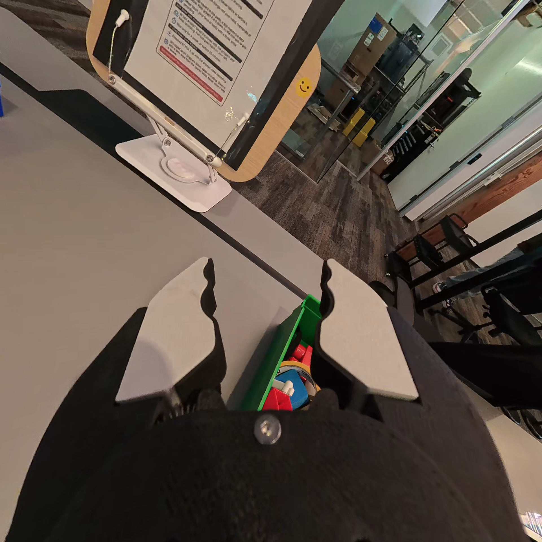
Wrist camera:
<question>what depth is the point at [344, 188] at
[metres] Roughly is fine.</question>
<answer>~3.16 m</answer>
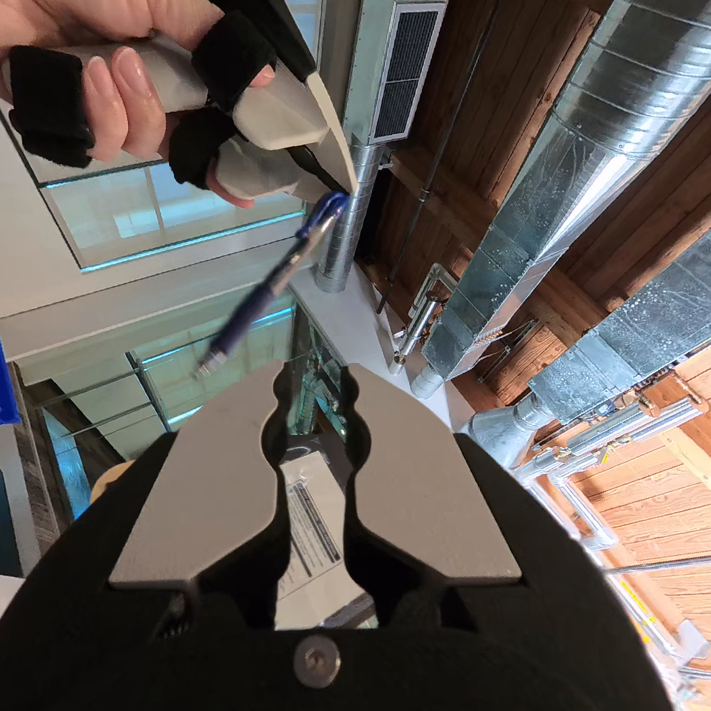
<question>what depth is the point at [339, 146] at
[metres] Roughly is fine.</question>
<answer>~0.21 m</answer>
